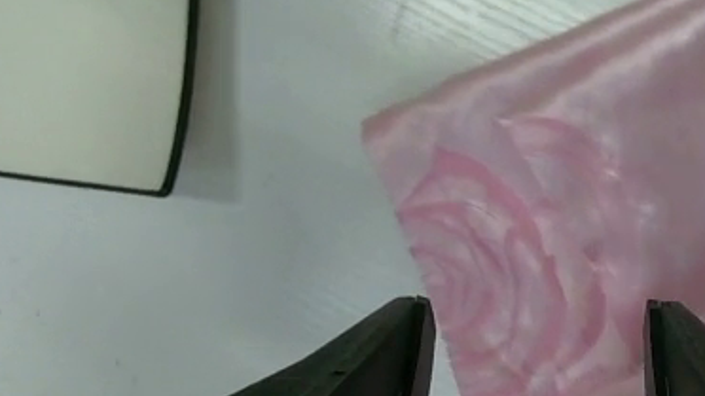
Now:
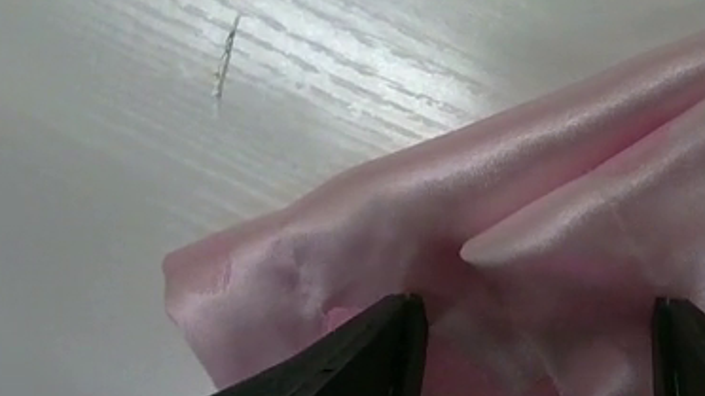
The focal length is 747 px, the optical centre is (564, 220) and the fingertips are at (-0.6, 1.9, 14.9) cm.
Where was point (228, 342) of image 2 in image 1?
[389, 160]
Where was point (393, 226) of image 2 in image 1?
[470, 106]
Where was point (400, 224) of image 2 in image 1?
[474, 105]
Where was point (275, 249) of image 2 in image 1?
[413, 115]
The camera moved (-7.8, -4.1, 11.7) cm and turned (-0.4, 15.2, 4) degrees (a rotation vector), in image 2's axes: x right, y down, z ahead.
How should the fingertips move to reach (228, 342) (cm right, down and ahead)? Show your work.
Same point in image 1: (389, 160)
Lens distortion: small
Corrected for the turn = (389, 160) rotated by (0.4, -15.2, -4) degrees = (156, 169)
Parallax in y = 169 - 342 = -173 px
Pixels from centre = 169 - 220 = -51 px
Depth = (focal length * move down - pixels from centre * move ahead) / parallax = (747 * (-4.1) - (-51) * 11.7) / (-173) = (-3062.7 - (-596.7)) / (-173) = -2466 / (-173) = 14.3 cm
Right of the camera = (x - centre x) * depth / focal length = (228 - 564) * 14.3 / 747 = -6.4 cm
Down from the camera = (y - centre y) * depth / focal length = (342 - 220) * 14.3 / 747 = 2.3 cm
From the fingertips = (right, down, depth) - fingertips = (-6.4, 2.3, 14.3) - (-0.6, 1.9, 14.9) = (-5.8, 0.4, -0.6) cm
If I closed now, would that point be between the fingertips? no
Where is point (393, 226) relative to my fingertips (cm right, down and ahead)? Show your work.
Same point in image 1: (470, 106)
Lens distortion: small
Corrected for the turn = (470, 106) rotated by (0.4, -15.2, -4) degrees = (248, 107)
Parallax in x = 248 - 393 = -145 px
Pixels from centre = 248 - 564 = -316 px
Depth = (focal length * move right - pixels from centre * move ahead) / parallax = (747 * (-7.8) - (-316) * 11.7) / (-145) = (-5826.6 - (-3697.2)) / (-145) = -2129.4 / (-145) = 14.7 cm
Right of the camera = (x - centre x) * depth / focal length = (393 - 564) * 14.7 / 747 = -3.4 cm
Down from the camera = (y - centre y) * depth / focal length = (226 - 220) * 14.7 / 747 = 0.1 cm
From the fingertips = (right, down, depth) - fingertips = (-3.4, 0.1, 14.7) - (-0.6, 1.9, 14.9) = (-2.8, -1.8, -0.2) cm
If I closed now, would that point be between the fingertips? maybe
